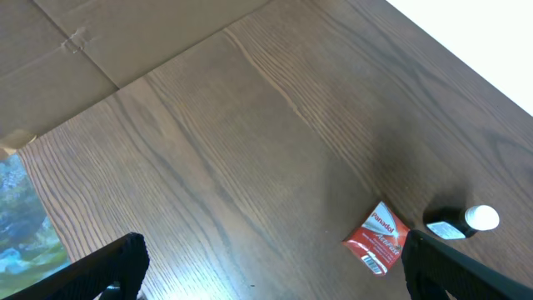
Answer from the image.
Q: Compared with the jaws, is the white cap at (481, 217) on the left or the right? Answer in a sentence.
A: With the gripper as reference, the white cap at (481, 217) sits to the right.
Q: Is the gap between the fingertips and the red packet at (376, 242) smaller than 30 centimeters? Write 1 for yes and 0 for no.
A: 0
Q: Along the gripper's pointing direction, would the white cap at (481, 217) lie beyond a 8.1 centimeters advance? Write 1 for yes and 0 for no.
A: 1
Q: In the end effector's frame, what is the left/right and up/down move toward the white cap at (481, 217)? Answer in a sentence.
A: The in-plane displacement from the gripper axis to the white cap at (481, 217) amounts to 27.0 centimeters to the right and 15.2 centimeters down.
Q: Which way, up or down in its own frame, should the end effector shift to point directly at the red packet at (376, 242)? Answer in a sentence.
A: For pointing at the red packet at (376, 242), the required vertical shift in the gripper frame is down.
